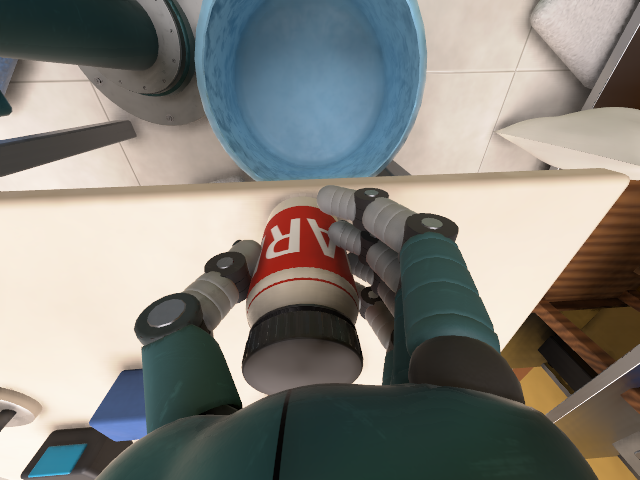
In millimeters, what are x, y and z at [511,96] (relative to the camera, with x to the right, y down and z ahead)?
(737, -553, 875)

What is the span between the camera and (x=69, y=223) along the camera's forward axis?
181 millimetres

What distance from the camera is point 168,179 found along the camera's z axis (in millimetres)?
973

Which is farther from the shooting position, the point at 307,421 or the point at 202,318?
the point at 202,318

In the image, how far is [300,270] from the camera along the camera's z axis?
0.104 m

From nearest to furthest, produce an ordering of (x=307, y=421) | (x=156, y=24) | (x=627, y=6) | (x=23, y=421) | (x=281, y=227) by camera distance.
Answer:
(x=307, y=421)
(x=281, y=227)
(x=23, y=421)
(x=156, y=24)
(x=627, y=6)

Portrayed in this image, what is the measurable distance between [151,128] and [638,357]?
1.815 meters

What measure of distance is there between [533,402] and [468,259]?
2757 millimetres

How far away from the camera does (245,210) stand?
0.602ft

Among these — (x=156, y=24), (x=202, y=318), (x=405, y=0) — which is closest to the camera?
(x=202, y=318)

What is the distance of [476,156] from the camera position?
0.996 meters

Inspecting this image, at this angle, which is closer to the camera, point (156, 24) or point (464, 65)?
point (156, 24)

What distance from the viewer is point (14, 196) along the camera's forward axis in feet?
0.579

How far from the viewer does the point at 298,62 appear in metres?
0.772

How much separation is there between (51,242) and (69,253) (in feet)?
0.046

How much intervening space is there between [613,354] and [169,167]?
105.31 inches

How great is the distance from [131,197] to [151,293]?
0.104m

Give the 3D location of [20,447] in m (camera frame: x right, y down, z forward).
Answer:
(-0.556, 0.386, 0.422)

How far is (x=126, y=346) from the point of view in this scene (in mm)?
273

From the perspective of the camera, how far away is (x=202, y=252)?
0.669 feet

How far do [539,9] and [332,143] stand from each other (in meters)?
0.740

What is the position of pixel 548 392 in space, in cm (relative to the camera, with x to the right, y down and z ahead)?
(181.9, 121.4, 180.9)
